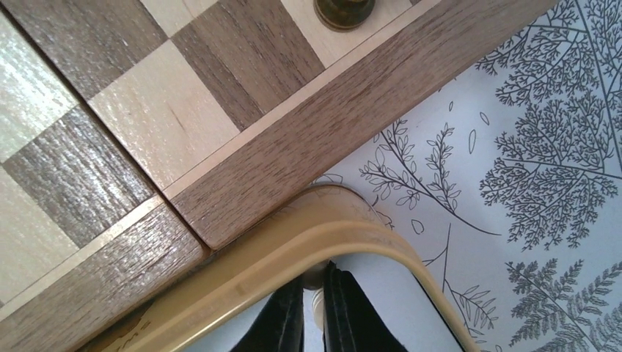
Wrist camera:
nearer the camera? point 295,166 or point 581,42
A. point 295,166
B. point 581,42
A. point 295,166
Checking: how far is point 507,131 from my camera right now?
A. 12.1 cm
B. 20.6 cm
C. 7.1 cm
A. 12.1 cm
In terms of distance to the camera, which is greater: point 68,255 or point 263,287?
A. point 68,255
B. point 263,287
A. point 68,255
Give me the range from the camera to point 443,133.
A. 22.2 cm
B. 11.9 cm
B. 11.9 cm
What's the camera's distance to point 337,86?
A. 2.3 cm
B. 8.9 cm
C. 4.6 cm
B. 8.9 cm
